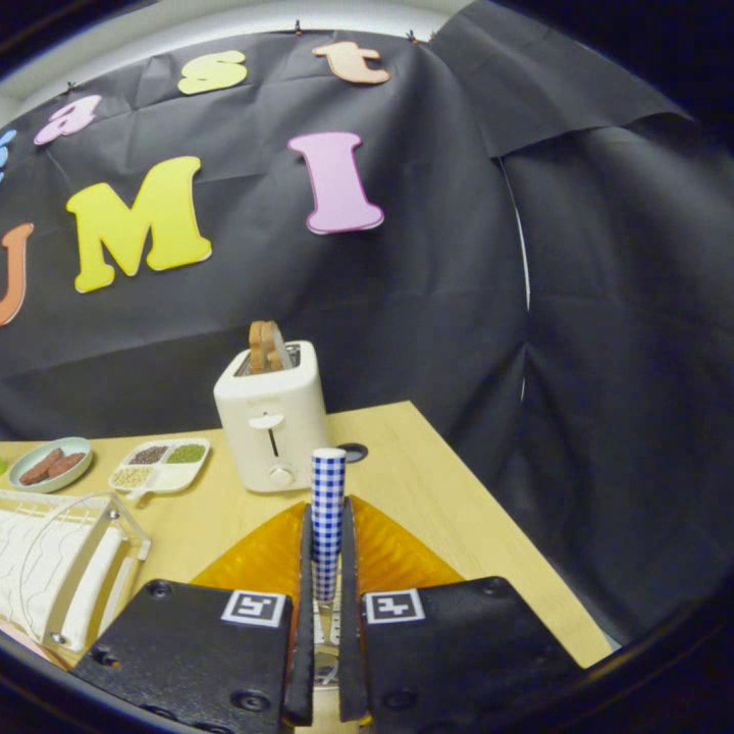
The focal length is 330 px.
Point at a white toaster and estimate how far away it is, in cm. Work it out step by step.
Position in the image: (271, 401)
Edges: (223, 428), (326, 409)
Size in the image = sqrt((326 - 223)^2 + (428 - 409)^2) = 105 px
Physical size ≈ 11.9 cm
Depth = focal length * physical size / size in the image = 330 * 11.9 / 105 = 37.4 cm
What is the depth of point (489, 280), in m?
0.657
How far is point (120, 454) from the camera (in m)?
0.525
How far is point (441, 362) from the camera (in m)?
0.705
